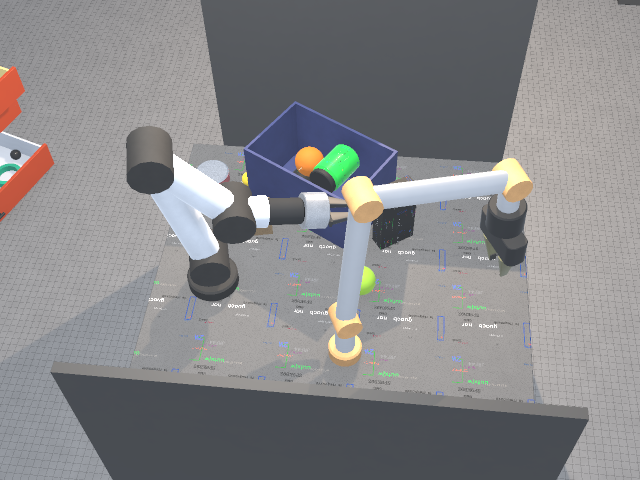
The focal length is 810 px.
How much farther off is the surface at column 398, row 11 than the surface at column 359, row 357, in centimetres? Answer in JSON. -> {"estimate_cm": 39}
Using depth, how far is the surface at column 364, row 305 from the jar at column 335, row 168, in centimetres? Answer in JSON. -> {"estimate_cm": 33}
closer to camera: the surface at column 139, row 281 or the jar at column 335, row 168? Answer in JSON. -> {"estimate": "jar at column 335, row 168"}
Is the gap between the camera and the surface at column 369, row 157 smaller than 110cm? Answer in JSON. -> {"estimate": false}
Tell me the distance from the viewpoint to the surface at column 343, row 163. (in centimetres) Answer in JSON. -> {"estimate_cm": 189}
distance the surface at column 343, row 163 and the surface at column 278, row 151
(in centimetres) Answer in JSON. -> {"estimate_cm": 21}
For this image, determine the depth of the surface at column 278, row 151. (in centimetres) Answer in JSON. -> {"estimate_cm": 202}
